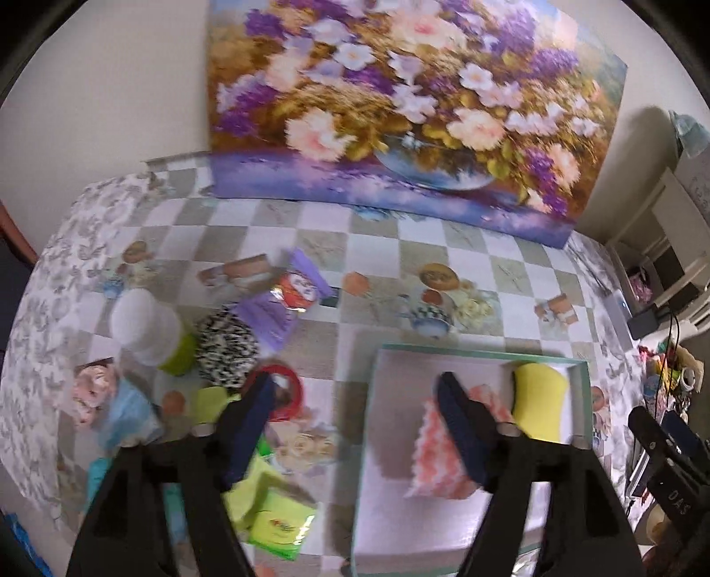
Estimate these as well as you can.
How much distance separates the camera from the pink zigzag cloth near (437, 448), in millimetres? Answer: ~184 mm
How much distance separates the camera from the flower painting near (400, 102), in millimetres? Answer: ~255 mm
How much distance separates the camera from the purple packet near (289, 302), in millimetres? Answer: ~254 mm
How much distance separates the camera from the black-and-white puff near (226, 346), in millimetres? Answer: ~232 mm
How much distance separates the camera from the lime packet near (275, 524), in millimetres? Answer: ~170 mm
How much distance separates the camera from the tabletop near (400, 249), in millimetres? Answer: ~336 mm
